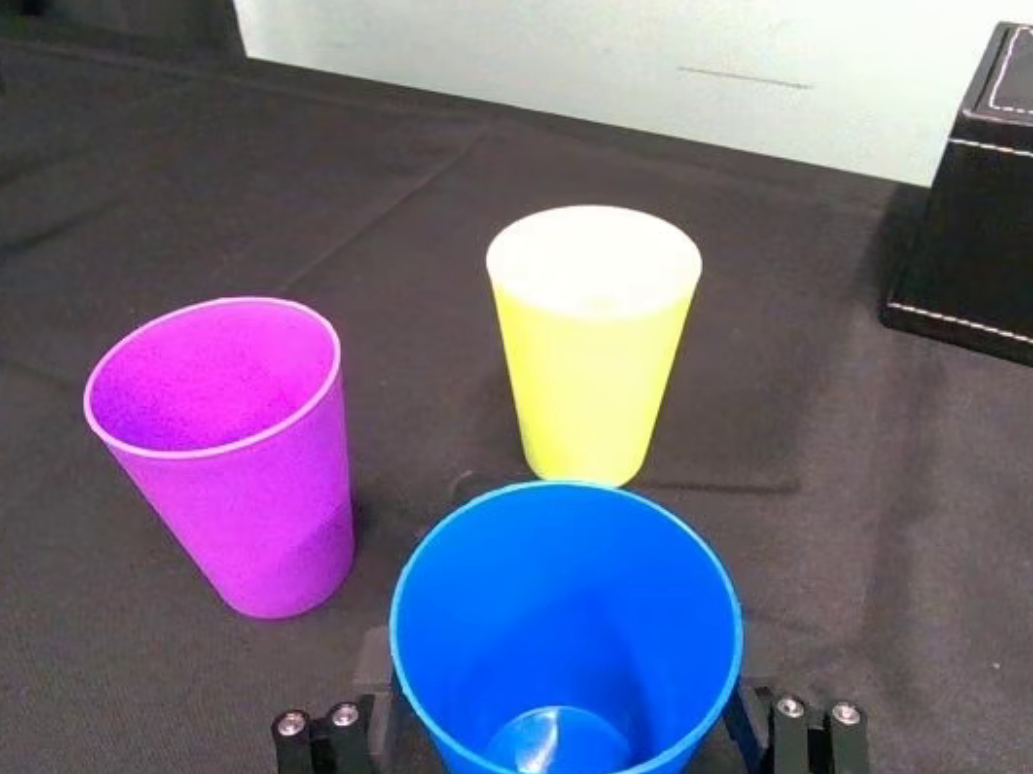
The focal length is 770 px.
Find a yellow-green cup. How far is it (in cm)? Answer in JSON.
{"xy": [592, 282], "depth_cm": 26.1}
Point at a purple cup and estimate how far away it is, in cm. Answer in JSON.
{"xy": [216, 405], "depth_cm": 23.1}
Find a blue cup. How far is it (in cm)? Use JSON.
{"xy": [567, 619], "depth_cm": 18.1}
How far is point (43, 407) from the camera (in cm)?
31.1
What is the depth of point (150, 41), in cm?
66.7
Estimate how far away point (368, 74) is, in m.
0.92
